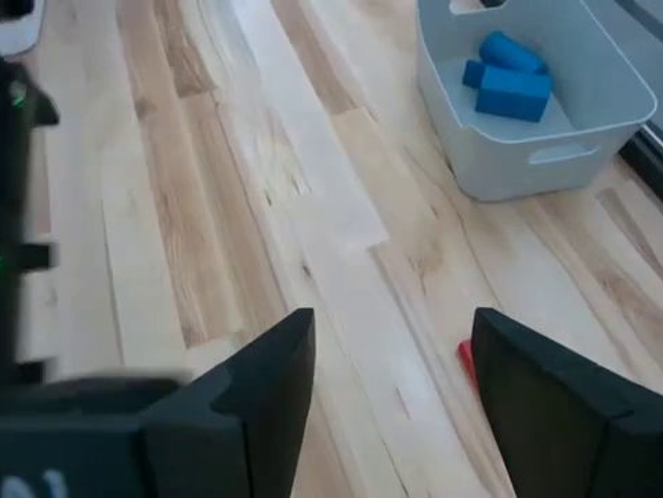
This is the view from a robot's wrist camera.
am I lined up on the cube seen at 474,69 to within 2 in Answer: no
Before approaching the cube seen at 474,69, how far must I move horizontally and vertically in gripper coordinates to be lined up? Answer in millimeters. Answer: right: 105 mm, up: 68 mm
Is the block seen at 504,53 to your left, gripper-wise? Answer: no
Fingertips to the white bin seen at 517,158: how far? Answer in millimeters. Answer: 258 mm
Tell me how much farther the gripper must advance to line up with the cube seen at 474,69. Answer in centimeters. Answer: 36.6 cm
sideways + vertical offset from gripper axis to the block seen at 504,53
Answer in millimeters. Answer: right: 132 mm, up: 83 mm
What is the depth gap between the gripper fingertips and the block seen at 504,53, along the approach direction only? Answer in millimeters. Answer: 367 mm
